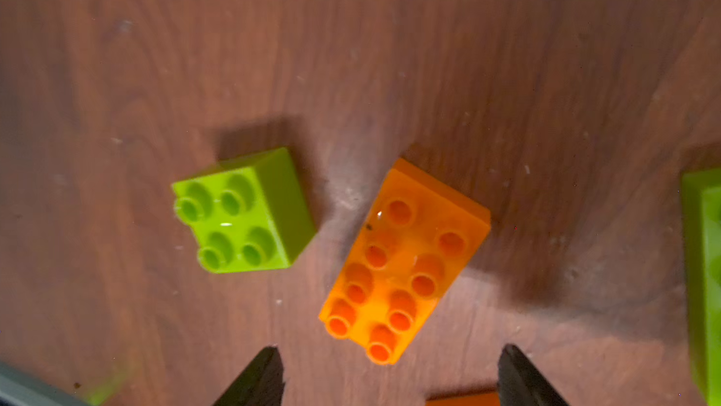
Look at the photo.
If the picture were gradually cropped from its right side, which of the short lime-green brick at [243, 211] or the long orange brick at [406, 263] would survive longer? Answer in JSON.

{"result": "the short lime-green brick"}

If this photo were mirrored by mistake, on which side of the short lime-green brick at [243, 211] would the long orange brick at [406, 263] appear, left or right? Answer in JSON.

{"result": "left"}

